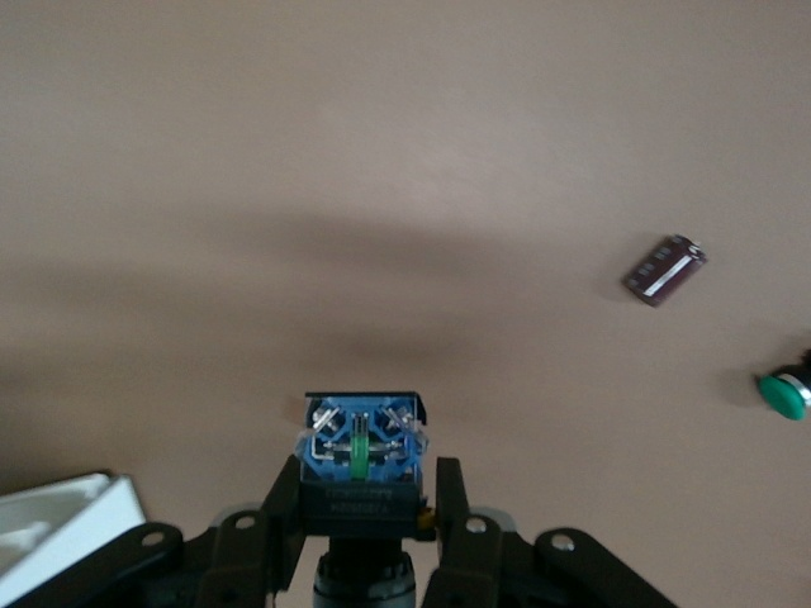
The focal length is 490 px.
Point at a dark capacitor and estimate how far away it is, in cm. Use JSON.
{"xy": [663, 269], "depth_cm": 36.3}
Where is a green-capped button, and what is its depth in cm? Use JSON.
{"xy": [786, 395], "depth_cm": 37.5}
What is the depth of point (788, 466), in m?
0.42
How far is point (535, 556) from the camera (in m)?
0.11
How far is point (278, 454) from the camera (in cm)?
44.3
